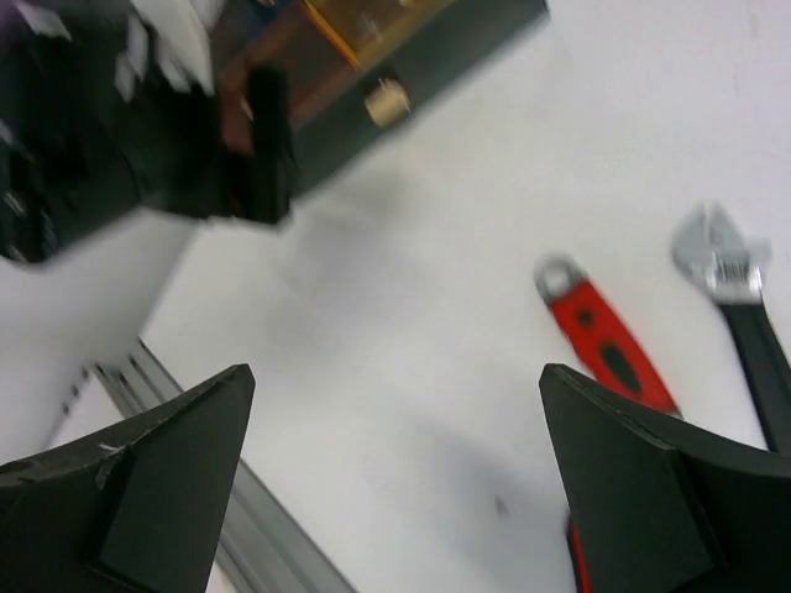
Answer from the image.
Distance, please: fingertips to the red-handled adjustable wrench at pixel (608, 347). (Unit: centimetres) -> 20.1
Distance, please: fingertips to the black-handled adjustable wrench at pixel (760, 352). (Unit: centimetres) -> 22.8
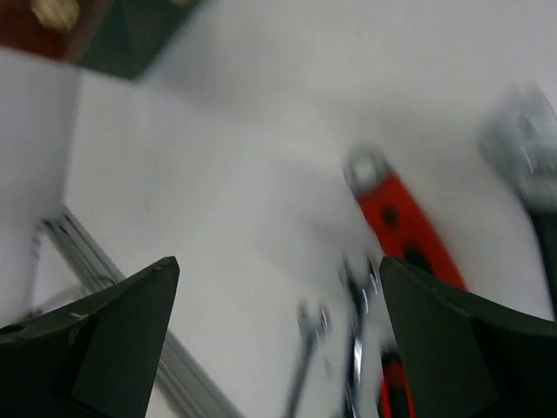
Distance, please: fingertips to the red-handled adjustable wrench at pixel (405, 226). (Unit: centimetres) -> 10.6
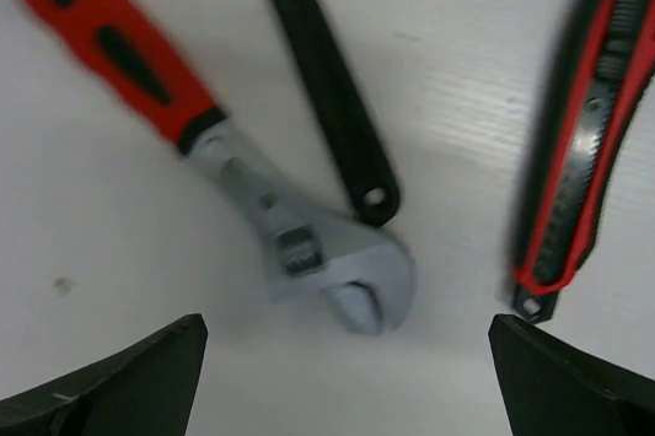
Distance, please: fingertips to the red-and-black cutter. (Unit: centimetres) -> 12.8
